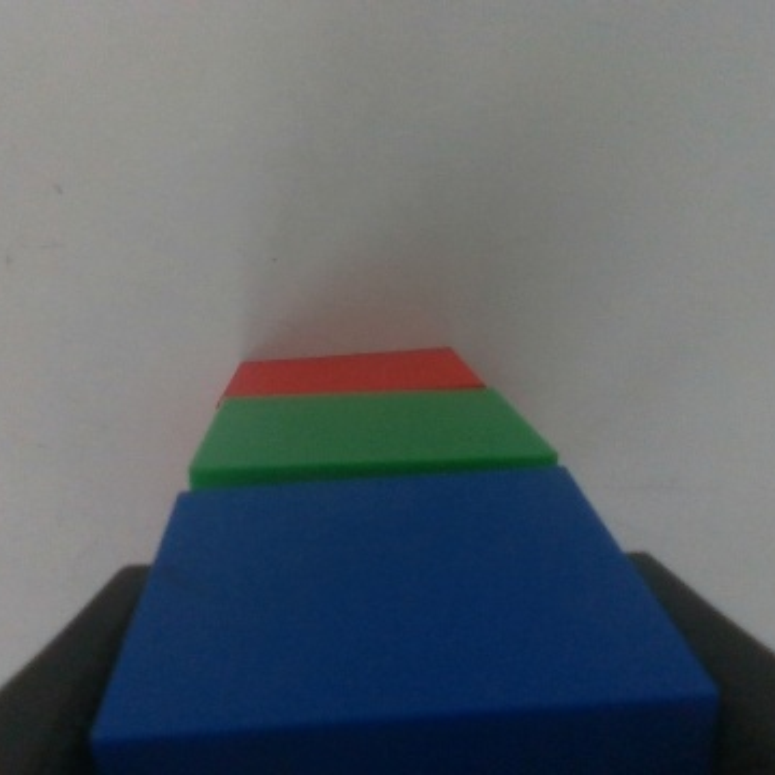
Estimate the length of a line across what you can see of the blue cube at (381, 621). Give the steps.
Physical size ≈ 5.5 cm
Endpoints: (132, 621), (668, 621)
Size in the image = 668 - 132 = 536 px
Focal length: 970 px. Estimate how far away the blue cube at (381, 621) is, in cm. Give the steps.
Distance = focal length × physical size / size in the image = 970 × 5.5 / 536 = 10.0 cm
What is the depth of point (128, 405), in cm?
22.4
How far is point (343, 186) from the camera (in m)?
0.222
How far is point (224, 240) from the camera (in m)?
0.220
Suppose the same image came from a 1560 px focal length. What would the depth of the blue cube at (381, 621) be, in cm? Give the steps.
Distance = focal length × physical size / size in the image = 1560 × 5.5 / 536 = 16.0 cm
